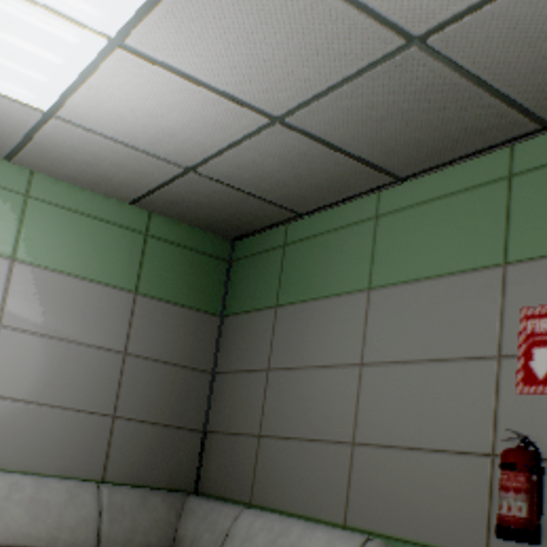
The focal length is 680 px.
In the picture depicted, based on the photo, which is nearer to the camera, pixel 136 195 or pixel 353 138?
pixel 353 138

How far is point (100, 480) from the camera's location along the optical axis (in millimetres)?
4935

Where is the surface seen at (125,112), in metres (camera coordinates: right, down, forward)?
(-0.88, -0.93, 3.99)

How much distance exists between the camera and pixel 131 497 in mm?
4905

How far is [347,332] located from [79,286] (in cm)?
208

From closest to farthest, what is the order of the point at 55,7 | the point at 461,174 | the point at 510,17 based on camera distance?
the point at 510,17, the point at 55,7, the point at 461,174

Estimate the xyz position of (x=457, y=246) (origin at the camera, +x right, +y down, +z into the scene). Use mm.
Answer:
(1036, -141, 3963)

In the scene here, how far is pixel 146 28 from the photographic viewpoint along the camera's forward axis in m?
3.20

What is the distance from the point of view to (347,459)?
4.17 meters

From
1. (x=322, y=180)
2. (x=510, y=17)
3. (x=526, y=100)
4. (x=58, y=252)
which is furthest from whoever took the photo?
(x=58, y=252)

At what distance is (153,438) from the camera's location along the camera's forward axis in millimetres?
5252

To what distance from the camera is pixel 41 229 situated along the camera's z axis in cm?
498

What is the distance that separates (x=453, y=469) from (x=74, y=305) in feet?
9.76

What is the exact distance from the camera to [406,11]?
9.53 feet

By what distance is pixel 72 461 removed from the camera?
484 cm

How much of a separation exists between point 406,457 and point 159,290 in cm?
255

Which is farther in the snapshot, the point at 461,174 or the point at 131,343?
the point at 131,343

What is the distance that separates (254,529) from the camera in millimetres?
4346

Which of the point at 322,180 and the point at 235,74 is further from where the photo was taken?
the point at 322,180

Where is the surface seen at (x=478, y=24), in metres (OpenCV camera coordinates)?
(0.83, -1.02, 2.94)

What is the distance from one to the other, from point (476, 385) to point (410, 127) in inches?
56.1

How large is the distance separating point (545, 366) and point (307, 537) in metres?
1.71

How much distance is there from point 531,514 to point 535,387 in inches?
24.1
